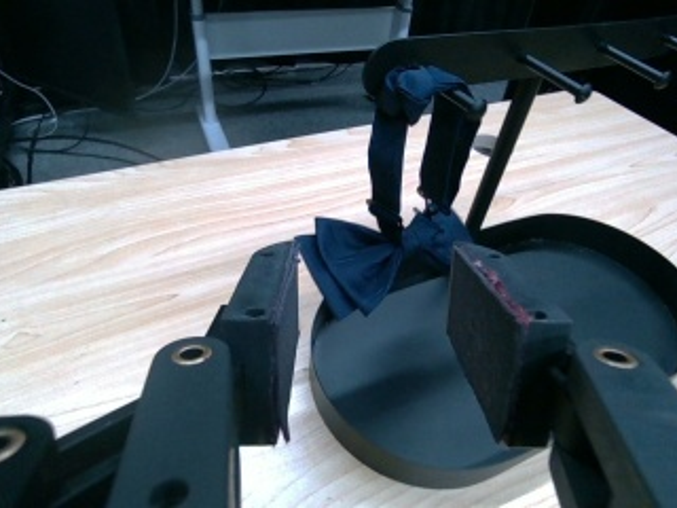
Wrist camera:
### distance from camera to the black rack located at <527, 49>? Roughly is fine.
23 cm

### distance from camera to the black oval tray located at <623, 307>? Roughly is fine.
36 cm

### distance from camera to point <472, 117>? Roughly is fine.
18 cm

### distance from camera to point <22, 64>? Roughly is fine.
151 cm

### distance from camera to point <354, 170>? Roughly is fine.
47 cm

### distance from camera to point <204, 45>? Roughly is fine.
144 cm

